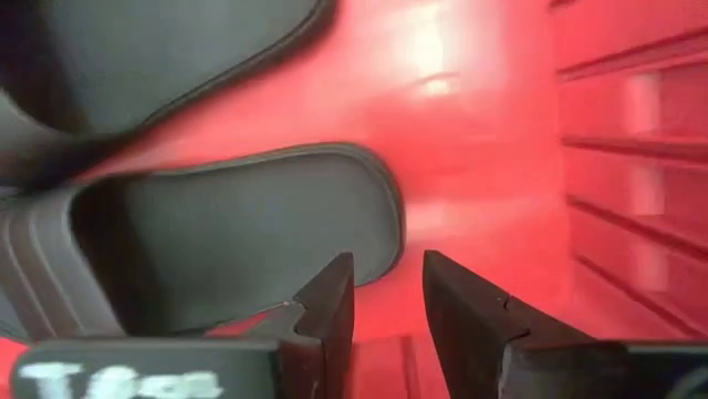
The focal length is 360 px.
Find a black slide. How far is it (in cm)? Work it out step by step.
Position in the image: (160, 253)
Edges: (189, 168), (214, 325)
Span in pixels = √((214 − 189)² + (325 − 168)²) = 159 px
Physical span ≈ 8.9 cm
Depth = focal length × physical span ÷ span in pixels = 360 × 8.9 ÷ 159 = 20.2 cm
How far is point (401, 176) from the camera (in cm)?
19.9
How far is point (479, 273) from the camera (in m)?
0.208
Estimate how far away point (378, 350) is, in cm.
20.6
